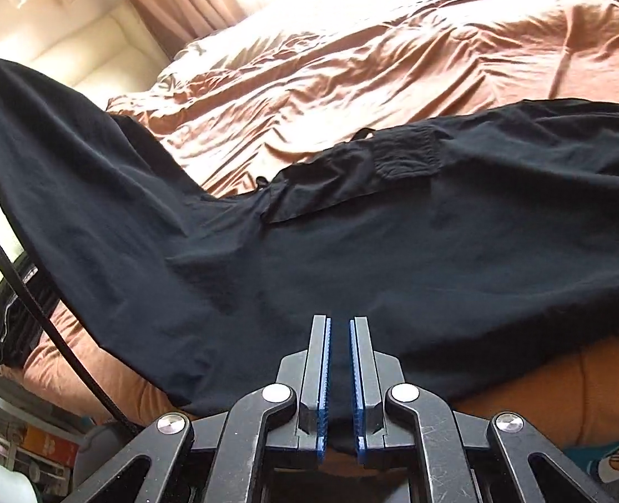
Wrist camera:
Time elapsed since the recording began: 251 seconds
**What's the distance from my viewpoint to the orange bed cover at pixel 397,49? Answer in a sentence.**
The depth is 569 mm.

**What's the z-distance of point 102,0 from the camera? Answer in a sentence.**
It's 1144 mm away.

**Depth reading at point 363,250? Tell me briefly.**
Roughly 238 mm.

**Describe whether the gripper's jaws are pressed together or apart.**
The jaws are slightly apart, with a narrow gap between them.

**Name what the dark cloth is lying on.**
The bed

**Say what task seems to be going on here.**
A dark piece of fabric seems to be being spread out or folded on a bed.

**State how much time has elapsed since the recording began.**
251 seconds have elapsed since the recording began.

